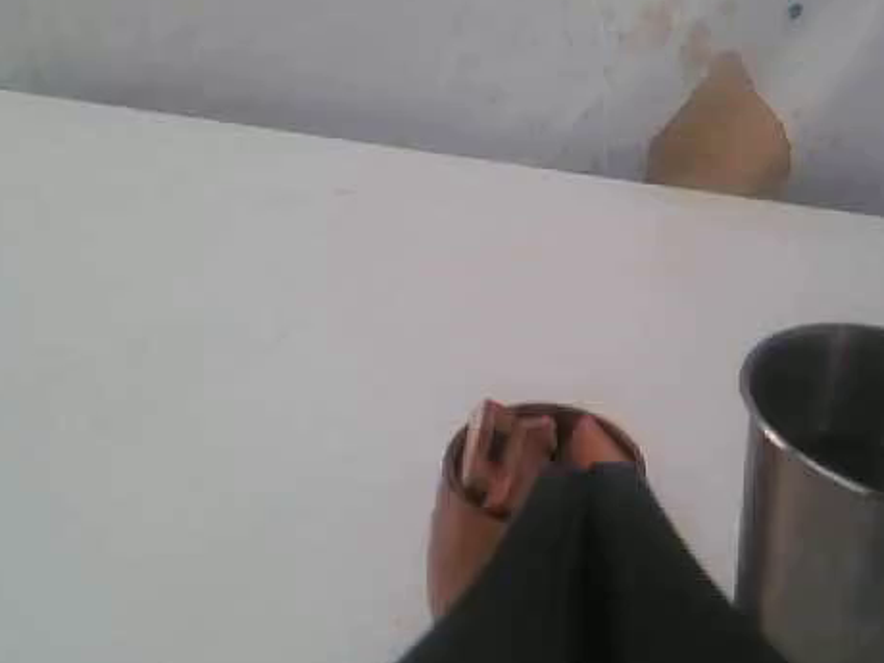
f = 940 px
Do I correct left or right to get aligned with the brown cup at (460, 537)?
My answer: left.
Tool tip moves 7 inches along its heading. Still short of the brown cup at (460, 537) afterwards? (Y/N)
N
